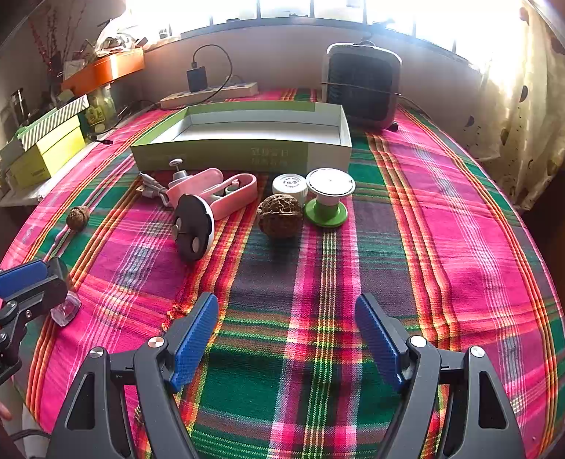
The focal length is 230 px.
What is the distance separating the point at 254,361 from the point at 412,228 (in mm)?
148

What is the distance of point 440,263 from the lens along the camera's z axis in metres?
0.134

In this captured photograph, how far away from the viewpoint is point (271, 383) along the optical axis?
0.089 m

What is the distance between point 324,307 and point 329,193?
7.0cm

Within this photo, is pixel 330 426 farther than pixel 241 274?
No

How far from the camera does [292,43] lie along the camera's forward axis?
0.440 m

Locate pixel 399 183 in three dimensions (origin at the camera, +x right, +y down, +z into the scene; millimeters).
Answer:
(118, -47, 202)

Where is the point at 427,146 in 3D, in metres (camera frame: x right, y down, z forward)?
(0.222, -0.130, 0.280)

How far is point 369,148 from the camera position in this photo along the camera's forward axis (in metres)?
0.253

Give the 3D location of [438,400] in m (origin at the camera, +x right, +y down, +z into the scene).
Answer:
(0.084, 0.090, 0.072)

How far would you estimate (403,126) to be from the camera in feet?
1.108

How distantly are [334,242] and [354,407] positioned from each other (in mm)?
104

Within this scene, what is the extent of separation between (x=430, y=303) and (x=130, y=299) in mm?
192

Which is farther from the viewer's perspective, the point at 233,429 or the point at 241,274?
the point at 241,274

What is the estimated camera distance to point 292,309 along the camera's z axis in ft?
0.386

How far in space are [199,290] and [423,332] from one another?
13.4 centimetres

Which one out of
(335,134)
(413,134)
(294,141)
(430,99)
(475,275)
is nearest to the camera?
(475,275)

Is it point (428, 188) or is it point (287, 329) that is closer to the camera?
point (287, 329)

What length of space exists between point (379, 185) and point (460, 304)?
13.0 centimetres

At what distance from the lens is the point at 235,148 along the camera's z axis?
7.67 inches

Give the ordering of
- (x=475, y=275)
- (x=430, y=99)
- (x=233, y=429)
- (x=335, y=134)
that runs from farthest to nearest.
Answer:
(x=430, y=99) → (x=335, y=134) → (x=475, y=275) → (x=233, y=429)

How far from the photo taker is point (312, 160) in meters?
0.192

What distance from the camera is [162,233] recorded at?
159mm
